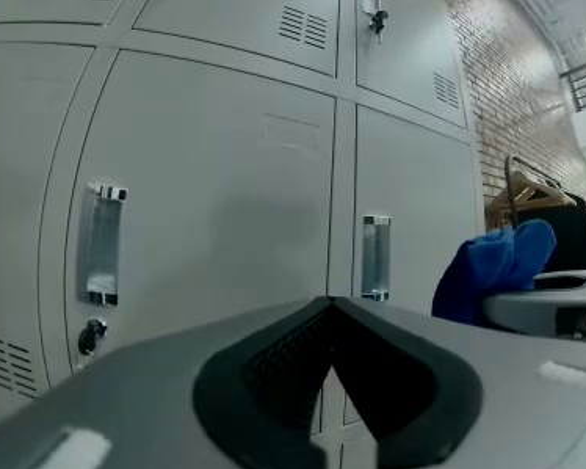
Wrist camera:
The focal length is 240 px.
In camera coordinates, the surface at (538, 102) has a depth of 168 centimeters.
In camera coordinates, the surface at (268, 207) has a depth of 24 centimeters.
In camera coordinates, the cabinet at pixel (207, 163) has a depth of 22 centimeters.
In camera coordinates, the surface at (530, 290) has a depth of 13 centimeters.
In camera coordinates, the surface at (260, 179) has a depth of 24 centimeters.
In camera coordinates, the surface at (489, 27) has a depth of 137 centimeters.
